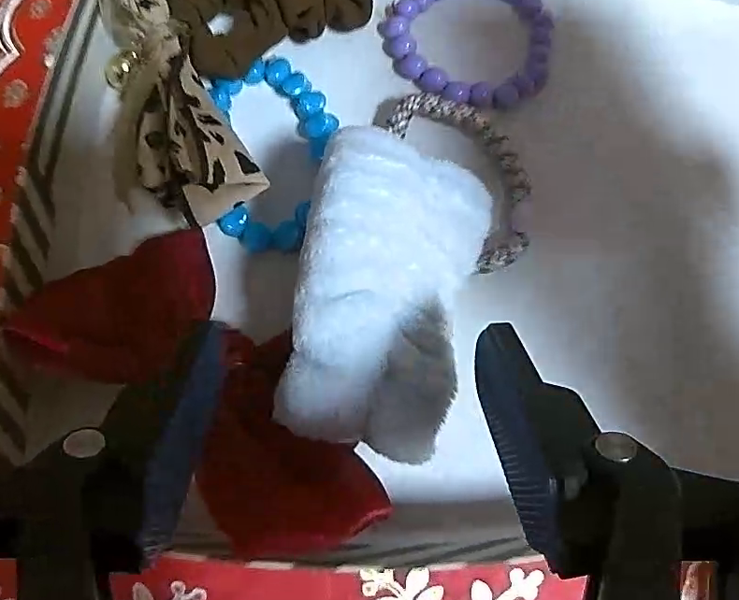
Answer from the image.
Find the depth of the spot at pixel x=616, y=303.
18.4 centimeters

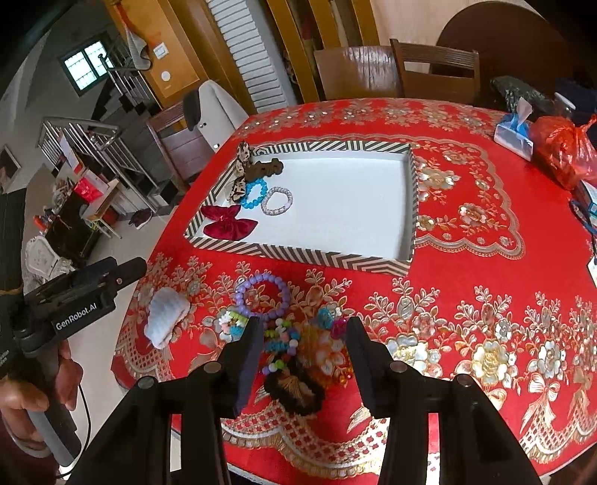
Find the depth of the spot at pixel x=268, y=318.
25.9 centimeters

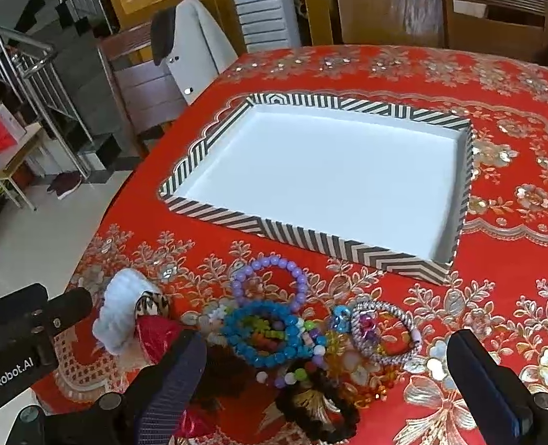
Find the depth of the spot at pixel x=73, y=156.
199.0 centimeters

